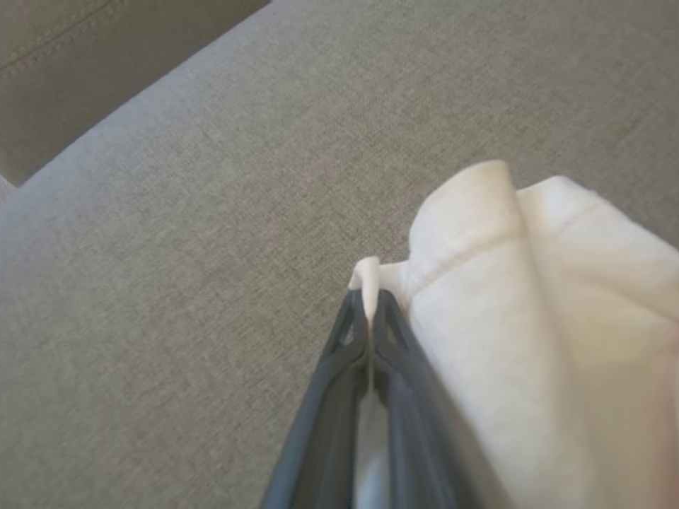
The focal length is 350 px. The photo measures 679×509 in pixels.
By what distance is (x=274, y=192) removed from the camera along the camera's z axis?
11.0 cm

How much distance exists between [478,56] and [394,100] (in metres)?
0.033

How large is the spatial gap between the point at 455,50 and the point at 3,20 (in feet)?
0.926

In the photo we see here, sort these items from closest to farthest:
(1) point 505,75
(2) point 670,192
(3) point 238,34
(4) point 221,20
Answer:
(2) point 670,192
(1) point 505,75
(3) point 238,34
(4) point 221,20

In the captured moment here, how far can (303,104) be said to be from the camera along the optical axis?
120 mm

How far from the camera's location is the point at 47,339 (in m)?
0.109

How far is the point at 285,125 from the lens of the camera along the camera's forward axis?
0.119 m

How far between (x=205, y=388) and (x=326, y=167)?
0.073m

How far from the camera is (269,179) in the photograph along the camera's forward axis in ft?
0.368

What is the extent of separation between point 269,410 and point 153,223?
0.070 meters

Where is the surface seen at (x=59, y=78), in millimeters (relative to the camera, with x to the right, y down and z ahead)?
(-186, -117, 240)

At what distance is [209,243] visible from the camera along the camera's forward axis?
0.108 m

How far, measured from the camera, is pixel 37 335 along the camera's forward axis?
4.35 inches

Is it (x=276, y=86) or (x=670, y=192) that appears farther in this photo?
(x=276, y=86)

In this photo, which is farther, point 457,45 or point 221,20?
point 221,20

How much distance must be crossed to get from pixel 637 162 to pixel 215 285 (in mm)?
130

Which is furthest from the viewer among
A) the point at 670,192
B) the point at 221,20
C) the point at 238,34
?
the point at 221,20

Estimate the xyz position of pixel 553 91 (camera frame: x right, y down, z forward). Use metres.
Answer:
(0.068, -0.053, 0.105)

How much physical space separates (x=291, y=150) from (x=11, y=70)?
0.795 feet

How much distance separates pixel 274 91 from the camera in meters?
0.125

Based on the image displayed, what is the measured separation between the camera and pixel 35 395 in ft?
0.341

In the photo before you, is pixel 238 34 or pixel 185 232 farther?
pixel 238 34

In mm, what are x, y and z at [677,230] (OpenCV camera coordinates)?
(94, -7, 86)
